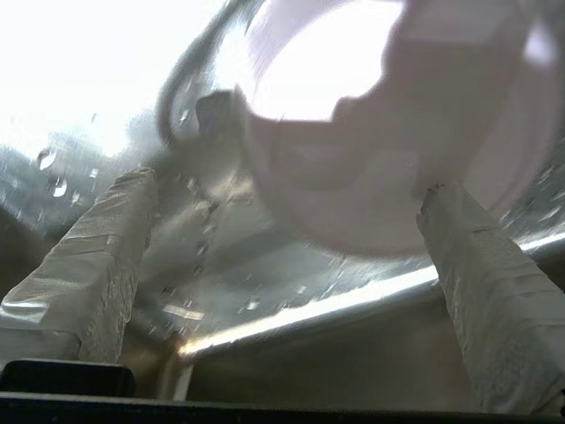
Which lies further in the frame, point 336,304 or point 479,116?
point 336,304

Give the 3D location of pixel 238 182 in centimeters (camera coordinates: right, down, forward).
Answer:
(-2.2, -1.4, 18.4)

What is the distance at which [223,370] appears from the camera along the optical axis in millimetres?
257

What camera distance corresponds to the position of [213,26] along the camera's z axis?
0.139 metres

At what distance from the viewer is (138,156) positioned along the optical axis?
0.578 feet

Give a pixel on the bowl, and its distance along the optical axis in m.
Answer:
(394, 148), 0.165 m

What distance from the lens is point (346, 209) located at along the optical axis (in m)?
0.188

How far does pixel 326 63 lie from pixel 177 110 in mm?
66

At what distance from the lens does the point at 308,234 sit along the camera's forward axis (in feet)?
0.656

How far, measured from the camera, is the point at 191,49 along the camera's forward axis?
145 millimetres

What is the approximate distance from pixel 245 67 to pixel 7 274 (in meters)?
0.181

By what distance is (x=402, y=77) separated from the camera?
14.7cm

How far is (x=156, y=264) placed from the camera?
222 mm

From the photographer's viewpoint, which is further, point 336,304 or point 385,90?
point 336,304

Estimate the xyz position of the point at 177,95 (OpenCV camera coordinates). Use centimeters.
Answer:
(-4.5, -4.9, 15.7)

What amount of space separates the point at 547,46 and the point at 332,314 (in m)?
0.175

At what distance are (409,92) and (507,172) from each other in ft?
0.199
